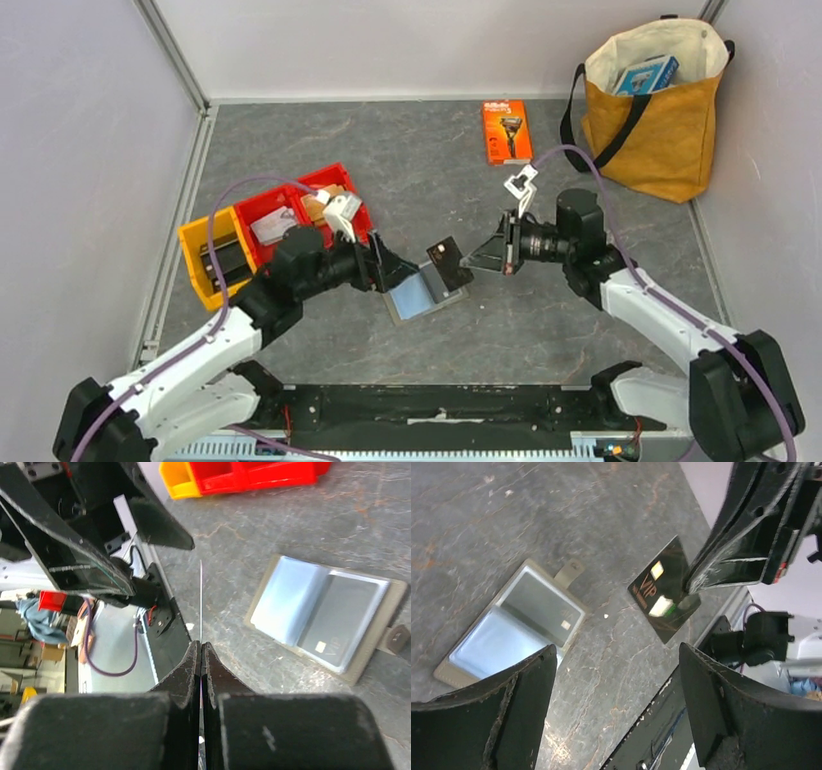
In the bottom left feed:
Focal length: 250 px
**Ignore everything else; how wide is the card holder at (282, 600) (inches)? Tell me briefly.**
The card holder at (282, 600) is roughly 3.9 inches across.

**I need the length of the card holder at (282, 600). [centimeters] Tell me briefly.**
The estimate for the length of the card holder at (282, 600) is 17.7 centimeters.

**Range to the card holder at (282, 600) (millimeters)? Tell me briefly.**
From the lens, the card holder at (282, 600) is about 302 millimeters away.

